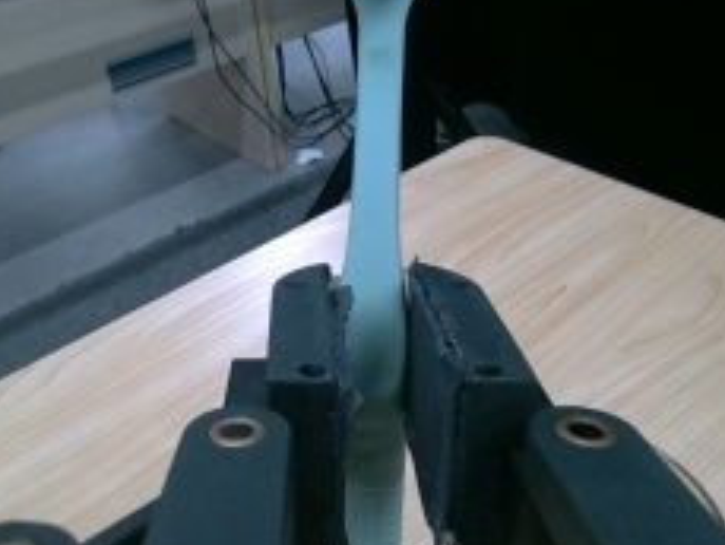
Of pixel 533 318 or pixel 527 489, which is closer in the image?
pixel 527 489

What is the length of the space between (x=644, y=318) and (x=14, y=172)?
2049 millimetres

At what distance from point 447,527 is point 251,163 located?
192.8cm

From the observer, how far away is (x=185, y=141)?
6.883 feet

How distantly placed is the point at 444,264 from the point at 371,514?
37.8 cm

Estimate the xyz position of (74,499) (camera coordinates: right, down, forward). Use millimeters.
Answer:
(-148, 116, 338)

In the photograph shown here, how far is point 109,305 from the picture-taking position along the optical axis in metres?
1.491

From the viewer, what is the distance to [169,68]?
5.081 ft

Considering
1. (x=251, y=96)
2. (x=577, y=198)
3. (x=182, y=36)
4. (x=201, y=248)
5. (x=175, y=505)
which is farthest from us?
(x=251, y=96)

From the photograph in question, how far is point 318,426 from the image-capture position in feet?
0.255

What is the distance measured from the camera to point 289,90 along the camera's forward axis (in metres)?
1.966

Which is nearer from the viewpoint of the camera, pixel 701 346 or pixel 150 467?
pixel 150 467

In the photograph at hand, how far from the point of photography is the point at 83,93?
4.748 feet

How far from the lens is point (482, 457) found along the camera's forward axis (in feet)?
0.262

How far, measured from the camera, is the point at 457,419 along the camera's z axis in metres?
0.080

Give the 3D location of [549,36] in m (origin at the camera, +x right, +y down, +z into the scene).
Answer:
(0.306, -0.390, 1.174)

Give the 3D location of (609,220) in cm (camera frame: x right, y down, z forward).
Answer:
(17.6, -3.7, 51.1)

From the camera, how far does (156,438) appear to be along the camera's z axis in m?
0.368

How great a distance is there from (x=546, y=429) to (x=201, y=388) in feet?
1.136

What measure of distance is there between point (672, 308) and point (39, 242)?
5.350 feet

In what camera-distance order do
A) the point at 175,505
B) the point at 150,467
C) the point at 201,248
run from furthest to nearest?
the point at 201,248 → the point at 150,467 → the point at 175,505

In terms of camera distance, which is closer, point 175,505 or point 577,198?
point 175,505

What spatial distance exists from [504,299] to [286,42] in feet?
5.303
